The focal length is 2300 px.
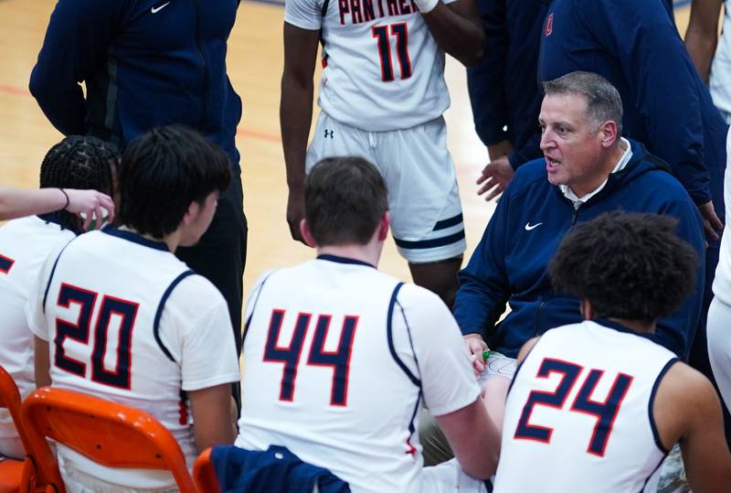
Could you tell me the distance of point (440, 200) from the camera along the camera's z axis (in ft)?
29.9

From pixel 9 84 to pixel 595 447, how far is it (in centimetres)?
1285

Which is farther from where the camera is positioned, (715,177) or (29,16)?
(29,16)

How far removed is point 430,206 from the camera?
909cm

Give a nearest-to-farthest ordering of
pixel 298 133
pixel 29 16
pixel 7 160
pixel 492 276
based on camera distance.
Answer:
pixel 492 276 → pixel 298 133 → pixel 7 160 → pixel 29 16

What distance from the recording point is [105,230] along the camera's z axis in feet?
19.0

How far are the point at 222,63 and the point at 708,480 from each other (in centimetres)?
344

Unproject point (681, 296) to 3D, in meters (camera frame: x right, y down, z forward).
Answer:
(0.72, 0.11, 5.22)

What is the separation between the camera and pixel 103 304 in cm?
552

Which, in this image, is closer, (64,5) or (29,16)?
(64,5)

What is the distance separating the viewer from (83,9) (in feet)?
24.4

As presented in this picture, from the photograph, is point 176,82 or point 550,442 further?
point 176,82

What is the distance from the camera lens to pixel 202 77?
26.0 ft

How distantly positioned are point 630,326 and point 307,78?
4141 mm

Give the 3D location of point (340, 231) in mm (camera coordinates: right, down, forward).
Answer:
(-58, -34, 5273)

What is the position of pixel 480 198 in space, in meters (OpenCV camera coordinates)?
(0.69, -0.29, 13.82)

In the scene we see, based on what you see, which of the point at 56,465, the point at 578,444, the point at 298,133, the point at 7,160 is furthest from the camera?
the point at 7,160

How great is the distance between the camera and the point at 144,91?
7824 millimetres

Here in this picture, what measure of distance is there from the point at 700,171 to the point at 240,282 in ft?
5.99

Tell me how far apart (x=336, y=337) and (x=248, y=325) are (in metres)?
0.39

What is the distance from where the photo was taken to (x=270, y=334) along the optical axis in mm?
5250

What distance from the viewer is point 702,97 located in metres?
8.00

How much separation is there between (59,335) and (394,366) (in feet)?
3.35
